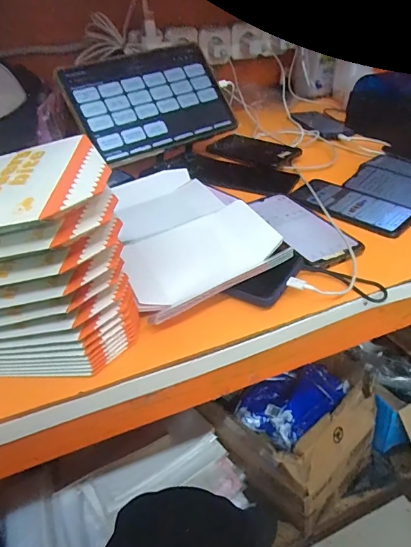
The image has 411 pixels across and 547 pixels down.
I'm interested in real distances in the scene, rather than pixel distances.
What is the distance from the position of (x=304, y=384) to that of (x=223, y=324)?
47.0 cm

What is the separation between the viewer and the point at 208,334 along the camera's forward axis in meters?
0.46

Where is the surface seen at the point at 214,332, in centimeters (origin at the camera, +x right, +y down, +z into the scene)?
(1.1, 6.9, 46.4)

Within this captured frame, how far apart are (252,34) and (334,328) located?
83.9 cm

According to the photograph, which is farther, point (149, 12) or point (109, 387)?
point (149, 12)

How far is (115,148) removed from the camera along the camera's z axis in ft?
1.95

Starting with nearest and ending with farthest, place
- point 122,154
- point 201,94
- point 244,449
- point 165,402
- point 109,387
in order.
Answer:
point 109,387
point 165,402
point 122,154
point 201,94
point 244,449

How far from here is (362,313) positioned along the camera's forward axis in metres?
0.43

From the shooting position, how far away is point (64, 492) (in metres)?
0.84

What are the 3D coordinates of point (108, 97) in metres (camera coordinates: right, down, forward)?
(-0.149, -0.270, 0.607)

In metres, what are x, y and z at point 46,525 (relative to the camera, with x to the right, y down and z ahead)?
(-0.311, 0.494, 0.774)

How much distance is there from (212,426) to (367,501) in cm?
38.2

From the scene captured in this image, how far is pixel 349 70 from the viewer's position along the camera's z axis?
0.91 metres

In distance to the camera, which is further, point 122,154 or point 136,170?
point 136,170

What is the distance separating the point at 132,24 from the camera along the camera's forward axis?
32.14 inches

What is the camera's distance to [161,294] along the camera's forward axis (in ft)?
1.38

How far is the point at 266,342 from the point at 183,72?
495mm

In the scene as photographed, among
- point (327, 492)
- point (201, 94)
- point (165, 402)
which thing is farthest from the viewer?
point (327, 492)

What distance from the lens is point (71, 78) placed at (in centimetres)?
59.6

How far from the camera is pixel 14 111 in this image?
73.6cm

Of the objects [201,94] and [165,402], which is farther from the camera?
[201,94]

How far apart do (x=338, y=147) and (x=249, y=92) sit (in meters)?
0.37

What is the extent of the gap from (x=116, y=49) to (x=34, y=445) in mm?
765
